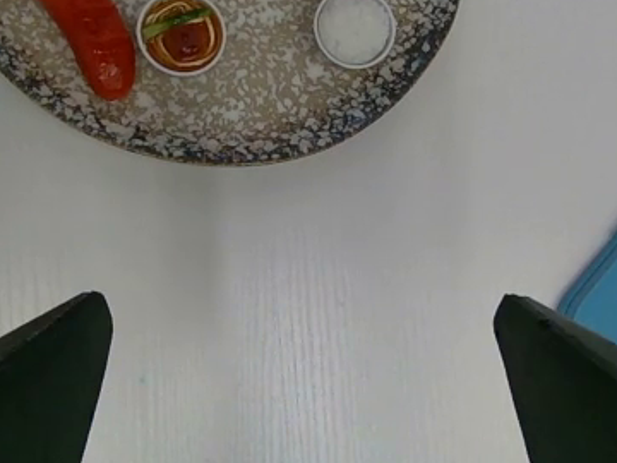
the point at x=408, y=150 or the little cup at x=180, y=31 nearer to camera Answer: The little cup at x=180, y=31
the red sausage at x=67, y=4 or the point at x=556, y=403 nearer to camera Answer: The point at x=556, y=403
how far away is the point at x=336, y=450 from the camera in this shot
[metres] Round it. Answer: 0.36 metres
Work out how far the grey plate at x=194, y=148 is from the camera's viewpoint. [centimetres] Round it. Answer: 33 centimetres
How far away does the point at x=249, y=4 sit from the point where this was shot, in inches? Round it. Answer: 14 inches
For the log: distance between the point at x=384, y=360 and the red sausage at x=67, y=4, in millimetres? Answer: 242 millimetres
